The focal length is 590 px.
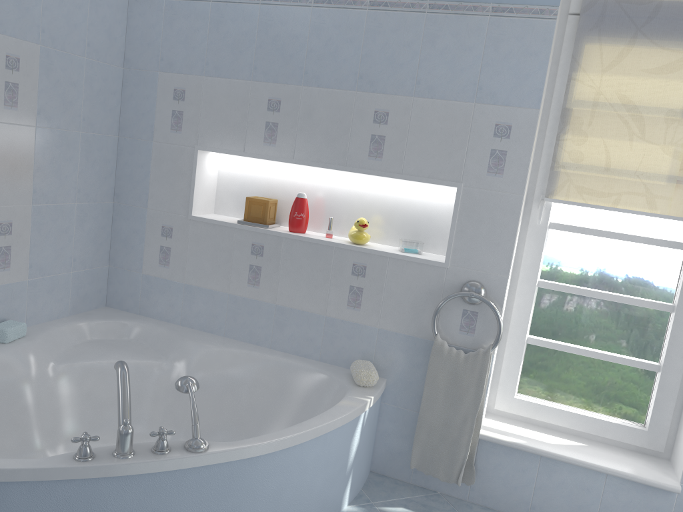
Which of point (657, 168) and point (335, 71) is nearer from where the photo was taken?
point (657, 168)

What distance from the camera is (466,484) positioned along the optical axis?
8.25 ft

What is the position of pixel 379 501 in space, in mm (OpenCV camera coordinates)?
(157, 1023, 2468)

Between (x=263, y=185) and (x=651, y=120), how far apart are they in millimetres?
1730

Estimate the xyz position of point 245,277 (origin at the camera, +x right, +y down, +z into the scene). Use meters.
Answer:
(-0.45, 0.10, 2.81)

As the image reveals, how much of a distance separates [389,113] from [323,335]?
103cm

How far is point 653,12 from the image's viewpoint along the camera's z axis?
227cm

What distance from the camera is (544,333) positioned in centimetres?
257

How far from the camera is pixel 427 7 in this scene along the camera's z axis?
7.86ft

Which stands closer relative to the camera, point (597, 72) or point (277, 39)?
point (597, 72)

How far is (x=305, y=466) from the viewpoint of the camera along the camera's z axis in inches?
81.8

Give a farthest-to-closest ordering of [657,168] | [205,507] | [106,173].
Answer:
[106,173], [657,168], [205,507]

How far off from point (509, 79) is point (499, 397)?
4.48 ft

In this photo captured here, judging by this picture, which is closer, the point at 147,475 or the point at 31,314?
the point at 147,475

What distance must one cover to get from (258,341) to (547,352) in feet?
4.33

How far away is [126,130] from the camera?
2948mm

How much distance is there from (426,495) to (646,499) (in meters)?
0.87

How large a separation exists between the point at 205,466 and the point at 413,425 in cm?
109

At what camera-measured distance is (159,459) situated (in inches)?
67.9

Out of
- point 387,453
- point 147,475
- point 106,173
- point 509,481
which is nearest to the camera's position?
point 147,475

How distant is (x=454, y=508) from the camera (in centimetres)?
249

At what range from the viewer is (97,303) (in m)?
3.05

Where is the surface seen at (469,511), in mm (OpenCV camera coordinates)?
(537, 1072, 2486)
